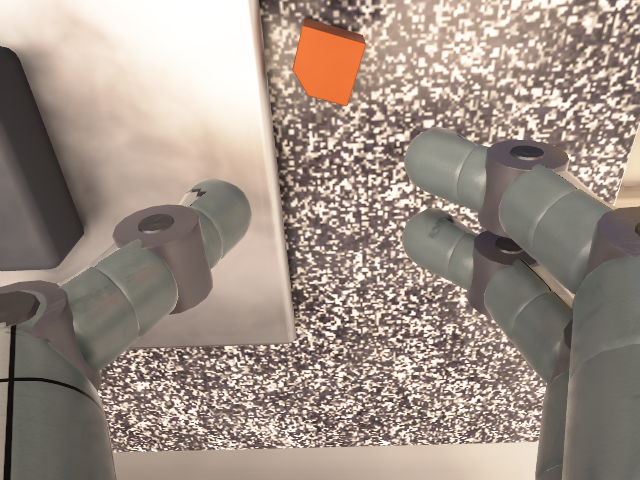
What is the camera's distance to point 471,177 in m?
0.10

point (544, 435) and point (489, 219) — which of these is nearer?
point (544, 435)

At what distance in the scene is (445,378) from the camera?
445mm

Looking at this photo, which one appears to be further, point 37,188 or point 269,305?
point 269,305

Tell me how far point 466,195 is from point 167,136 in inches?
9.42

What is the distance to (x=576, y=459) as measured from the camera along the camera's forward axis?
0.160ft

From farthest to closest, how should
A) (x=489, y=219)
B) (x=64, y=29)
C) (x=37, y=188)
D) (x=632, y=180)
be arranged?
(x=632, y=180), (x=37, y=188), (x=64, y=29), (x=489, y=219)

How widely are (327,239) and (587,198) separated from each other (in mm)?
284

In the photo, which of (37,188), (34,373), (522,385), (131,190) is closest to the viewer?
(34,373)

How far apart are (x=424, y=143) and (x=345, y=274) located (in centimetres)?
27.3

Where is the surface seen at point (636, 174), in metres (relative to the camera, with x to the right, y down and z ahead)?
(0.860, -0.178, 1.311)

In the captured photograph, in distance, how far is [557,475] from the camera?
6.8 cm

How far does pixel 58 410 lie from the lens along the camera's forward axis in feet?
0.21

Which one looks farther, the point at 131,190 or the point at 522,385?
the point at 522,385

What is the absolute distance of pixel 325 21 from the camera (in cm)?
28.1

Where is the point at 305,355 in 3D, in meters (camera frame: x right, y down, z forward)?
(-0.013, 0.103, 0.431)

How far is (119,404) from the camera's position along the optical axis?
0.47m

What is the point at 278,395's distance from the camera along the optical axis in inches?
18.13

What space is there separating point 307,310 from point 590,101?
9.93 inches

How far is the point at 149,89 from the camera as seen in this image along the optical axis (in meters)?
0.28

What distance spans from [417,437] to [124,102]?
41.2 cm

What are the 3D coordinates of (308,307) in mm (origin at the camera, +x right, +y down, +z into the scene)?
(-10, 56, 400)

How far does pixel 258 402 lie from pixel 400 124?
11.78 inches
